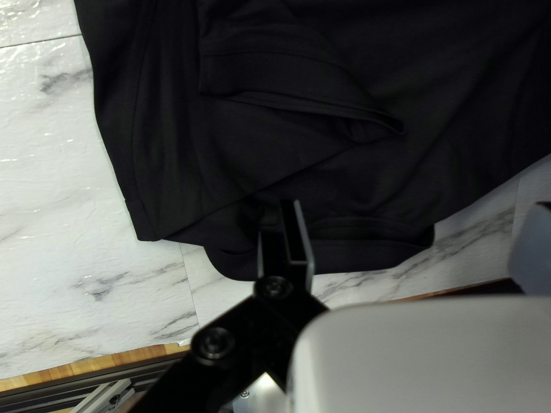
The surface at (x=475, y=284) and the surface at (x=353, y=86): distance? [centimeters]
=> roughly 25.0 cm
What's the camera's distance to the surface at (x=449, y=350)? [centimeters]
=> Estimated at 7.2 cm.
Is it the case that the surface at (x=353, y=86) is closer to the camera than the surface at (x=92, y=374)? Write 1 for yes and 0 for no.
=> 1
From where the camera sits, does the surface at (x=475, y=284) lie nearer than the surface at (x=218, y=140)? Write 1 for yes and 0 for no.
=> 0
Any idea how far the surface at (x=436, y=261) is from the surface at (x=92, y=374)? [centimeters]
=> Around 34.7 cm.
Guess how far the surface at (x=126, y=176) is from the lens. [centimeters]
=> Maybe 29.0 cm.
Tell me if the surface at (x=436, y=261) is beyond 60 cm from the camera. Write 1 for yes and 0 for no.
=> 0
